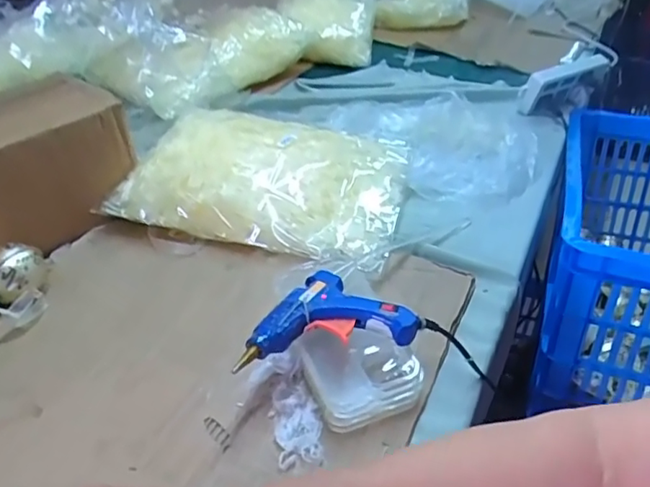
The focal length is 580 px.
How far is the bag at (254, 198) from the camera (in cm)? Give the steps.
Edges: (133, 170), (397, 221)
Actual size ~ 30.6 cm
Size in pixels = sqrt((397 - 133)**2 + (221 - 170)**2) = 269 px
Distance = focal length * actual size / size in pixels = 580 * 30.6 / 269 = 66.0 cm
